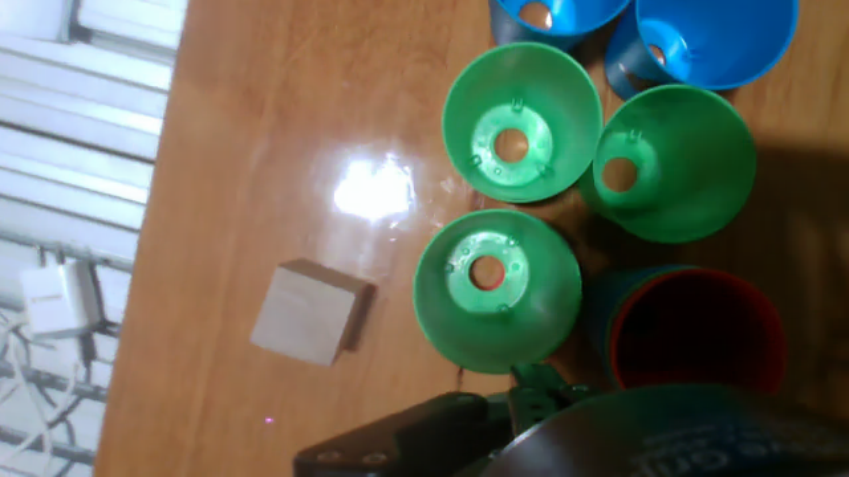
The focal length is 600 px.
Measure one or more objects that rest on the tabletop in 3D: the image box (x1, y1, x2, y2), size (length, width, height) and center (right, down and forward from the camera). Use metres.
1. wooden block: [251, 260, 374, 366]; [0.053, 0.052, 0.053]; [-0.064, 0.043, 0.366] m
2. green plastic cup: [443, 42, 602, 203]; [0.079, 0.074, 0.084]; [0.052, -0.060, 0.340] m

